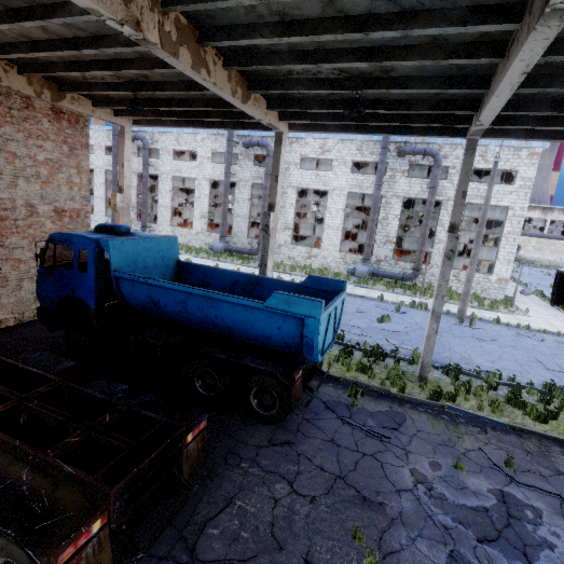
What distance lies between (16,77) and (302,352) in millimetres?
11597

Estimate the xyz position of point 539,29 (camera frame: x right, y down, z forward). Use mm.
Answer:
(3215, -3150, 4293)

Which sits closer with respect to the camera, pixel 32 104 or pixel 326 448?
pixel 326 448

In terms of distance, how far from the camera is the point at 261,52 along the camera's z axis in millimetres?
7552

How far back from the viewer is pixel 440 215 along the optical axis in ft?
87.9

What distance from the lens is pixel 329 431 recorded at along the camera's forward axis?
8.26m

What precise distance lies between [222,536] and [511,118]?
11336 mm

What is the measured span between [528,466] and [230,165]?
97.1 ft

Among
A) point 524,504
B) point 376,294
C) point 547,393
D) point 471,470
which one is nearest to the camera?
point 524,504

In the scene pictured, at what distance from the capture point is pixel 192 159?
52.7 m

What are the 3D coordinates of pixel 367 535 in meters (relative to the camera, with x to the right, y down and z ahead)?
(1.39, 4.12, 5.63)

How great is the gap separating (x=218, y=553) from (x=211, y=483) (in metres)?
1.40

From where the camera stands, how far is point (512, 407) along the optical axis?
34.2 feet

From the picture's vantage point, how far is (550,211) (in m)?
57.5

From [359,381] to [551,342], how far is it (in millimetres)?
12868

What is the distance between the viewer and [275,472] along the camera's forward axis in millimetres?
6812

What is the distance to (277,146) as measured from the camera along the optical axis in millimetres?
11968

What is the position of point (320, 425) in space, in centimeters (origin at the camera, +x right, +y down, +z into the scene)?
(95, 351, 847)

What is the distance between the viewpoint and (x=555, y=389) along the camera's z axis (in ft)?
36.5

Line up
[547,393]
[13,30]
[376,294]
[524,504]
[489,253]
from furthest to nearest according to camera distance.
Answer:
1. [489,253]
2. [376,294]
3. [547,393]
4. [13,30]
5. [524,504]

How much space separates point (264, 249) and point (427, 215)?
59.6 feet

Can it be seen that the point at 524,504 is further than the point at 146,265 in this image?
No

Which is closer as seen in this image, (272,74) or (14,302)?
(272,74)
